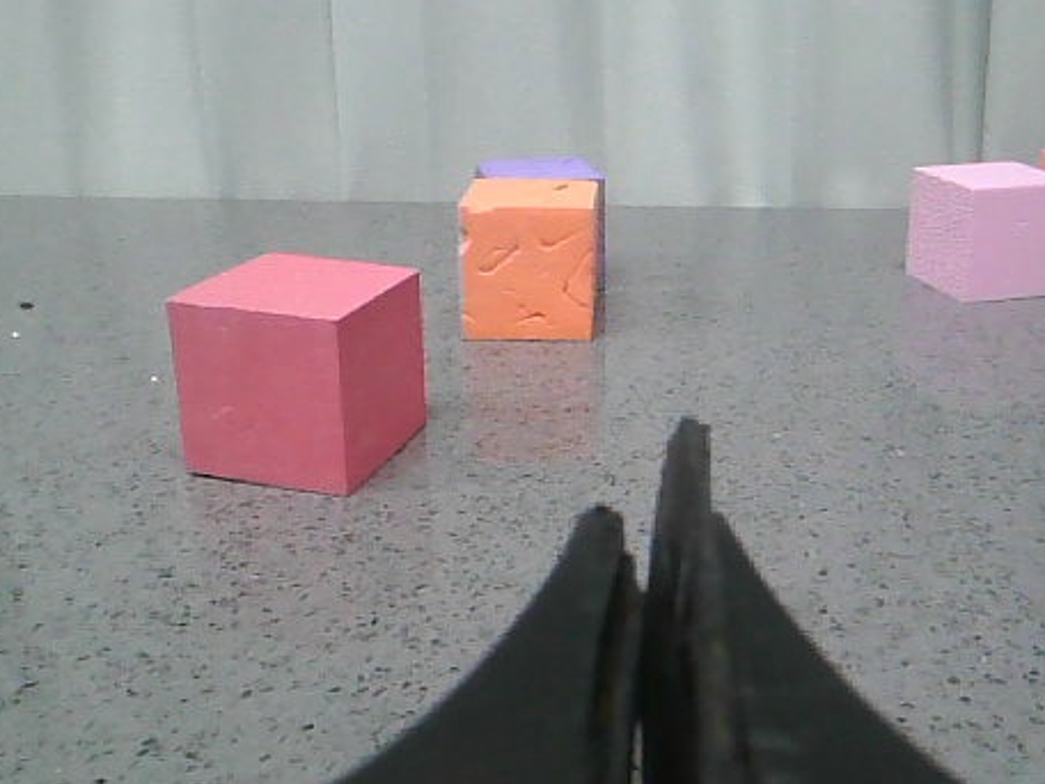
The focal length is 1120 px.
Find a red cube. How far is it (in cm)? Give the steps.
Location: (299, 349)
Endpoints: (177, 374), (422, 374)
Apparent span = 422 − 177 = 245 px
Actual span ≈ 8.0 cm
Distance from the camera = focal length × actual span / apparent span = 1120 × 8.0 / 245 = 36.6 cm
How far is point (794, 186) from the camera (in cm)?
78.9
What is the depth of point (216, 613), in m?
0.303
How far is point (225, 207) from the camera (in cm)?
76.1
